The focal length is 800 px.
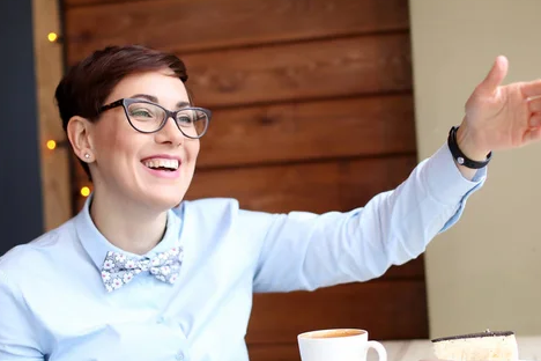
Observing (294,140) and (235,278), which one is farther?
(294,140)

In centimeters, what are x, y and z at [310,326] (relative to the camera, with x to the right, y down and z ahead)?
(13, 46, 250)

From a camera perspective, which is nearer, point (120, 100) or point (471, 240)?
point (120, 100)

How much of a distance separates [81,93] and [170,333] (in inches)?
21.1

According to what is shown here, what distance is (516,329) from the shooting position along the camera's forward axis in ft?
6.97

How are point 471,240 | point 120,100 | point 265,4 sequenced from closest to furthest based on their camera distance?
point 120,100 < point 471,240 < point 265,4

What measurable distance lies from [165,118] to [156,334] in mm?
425

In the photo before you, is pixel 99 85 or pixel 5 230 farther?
pixel 5 230

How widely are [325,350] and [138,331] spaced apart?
460 mm

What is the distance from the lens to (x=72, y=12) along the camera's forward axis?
2.74 metres

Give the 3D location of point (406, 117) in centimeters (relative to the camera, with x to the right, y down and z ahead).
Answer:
(41, -19, 242)

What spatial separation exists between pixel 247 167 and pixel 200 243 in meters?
0.83

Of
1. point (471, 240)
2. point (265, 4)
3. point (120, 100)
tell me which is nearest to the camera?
point (120, 100)

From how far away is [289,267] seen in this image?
177cm

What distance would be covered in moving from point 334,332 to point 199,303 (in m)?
0.42

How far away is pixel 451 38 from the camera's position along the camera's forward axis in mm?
2194

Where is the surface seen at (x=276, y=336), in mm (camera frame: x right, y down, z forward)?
(20, 495, 2540)

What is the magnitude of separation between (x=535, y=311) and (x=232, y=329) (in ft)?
2.96

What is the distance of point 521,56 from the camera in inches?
84.3

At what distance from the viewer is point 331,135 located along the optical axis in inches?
97.7

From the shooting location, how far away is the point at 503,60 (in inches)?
50.1

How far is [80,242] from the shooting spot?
1.66 m

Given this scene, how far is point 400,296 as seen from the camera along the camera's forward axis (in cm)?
243
